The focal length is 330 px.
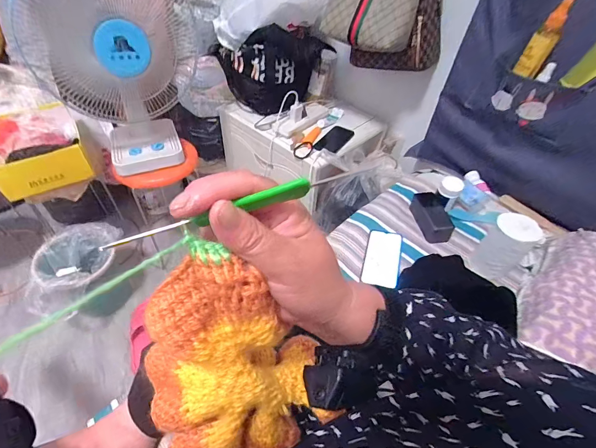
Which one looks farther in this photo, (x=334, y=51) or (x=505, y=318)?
(x=334, y=51)

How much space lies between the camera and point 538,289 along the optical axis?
2.093ft

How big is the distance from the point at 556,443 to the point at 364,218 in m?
0.675

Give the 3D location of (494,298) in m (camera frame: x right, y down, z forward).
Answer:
(0.344, 0.132, 0.581)

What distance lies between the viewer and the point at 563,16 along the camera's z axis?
75.1 cm

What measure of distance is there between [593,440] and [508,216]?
0.617m

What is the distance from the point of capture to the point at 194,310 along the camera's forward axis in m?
0.196

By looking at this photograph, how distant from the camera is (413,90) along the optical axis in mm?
1271

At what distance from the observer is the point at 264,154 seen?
1227mm

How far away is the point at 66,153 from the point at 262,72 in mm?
693

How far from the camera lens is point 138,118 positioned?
118.7cm

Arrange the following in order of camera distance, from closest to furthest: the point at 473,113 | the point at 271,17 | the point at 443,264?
the point at 443,264 < the point at 473,113 < the point at 271,17

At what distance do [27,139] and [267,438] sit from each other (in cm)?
127.1

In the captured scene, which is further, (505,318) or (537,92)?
(537,92)

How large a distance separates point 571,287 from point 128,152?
1234mm

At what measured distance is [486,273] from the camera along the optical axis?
747 mm

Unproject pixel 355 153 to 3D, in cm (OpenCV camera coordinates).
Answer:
(19.5, -23.8, 114.2)

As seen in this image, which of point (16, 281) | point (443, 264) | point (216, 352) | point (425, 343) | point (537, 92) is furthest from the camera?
point (16, 281)

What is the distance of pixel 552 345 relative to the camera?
0.537 m

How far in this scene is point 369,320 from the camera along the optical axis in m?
0.237

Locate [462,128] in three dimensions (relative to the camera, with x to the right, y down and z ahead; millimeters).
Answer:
(453, -261, 938)

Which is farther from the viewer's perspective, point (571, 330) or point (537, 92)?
point (537, 92)

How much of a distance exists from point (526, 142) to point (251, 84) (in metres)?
0.905
